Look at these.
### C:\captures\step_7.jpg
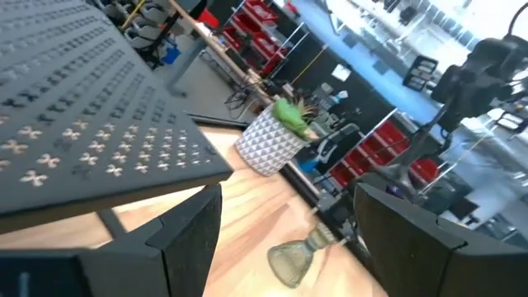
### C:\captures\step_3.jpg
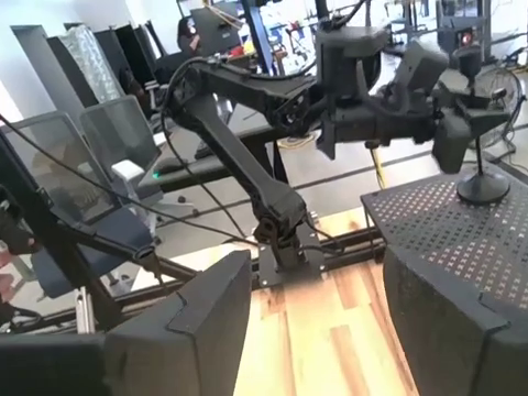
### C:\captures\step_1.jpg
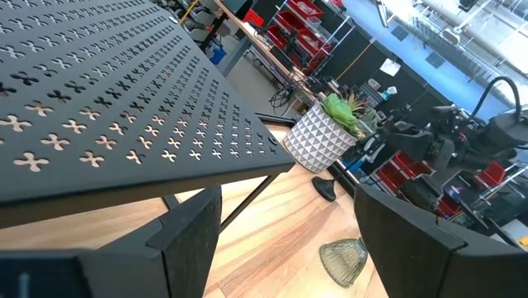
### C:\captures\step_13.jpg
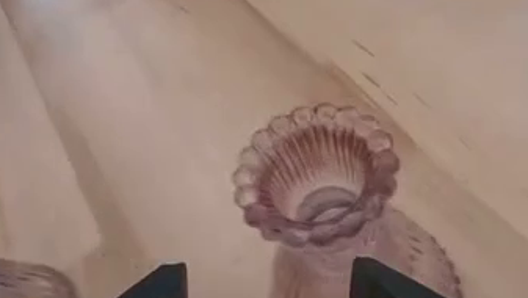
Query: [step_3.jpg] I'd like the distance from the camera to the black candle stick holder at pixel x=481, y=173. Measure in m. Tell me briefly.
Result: Close to 0.50 m.
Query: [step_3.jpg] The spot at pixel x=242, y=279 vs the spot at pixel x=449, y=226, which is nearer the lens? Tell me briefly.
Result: The spot at pixel x=242, y=279 is closer to the camera.
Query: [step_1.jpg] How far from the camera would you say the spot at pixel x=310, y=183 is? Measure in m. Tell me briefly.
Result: About 0.59 m from the camera.
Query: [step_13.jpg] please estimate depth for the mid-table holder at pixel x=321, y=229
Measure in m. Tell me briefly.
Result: It's about 0.12 m away.
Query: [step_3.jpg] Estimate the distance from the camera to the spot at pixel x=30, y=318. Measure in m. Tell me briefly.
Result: It's about 0.76 m away.
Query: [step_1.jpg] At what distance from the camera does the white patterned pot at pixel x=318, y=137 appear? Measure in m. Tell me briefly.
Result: About 0.60 m from the camera.
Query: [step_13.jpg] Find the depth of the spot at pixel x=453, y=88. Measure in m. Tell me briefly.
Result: I'd say 0.23 m.
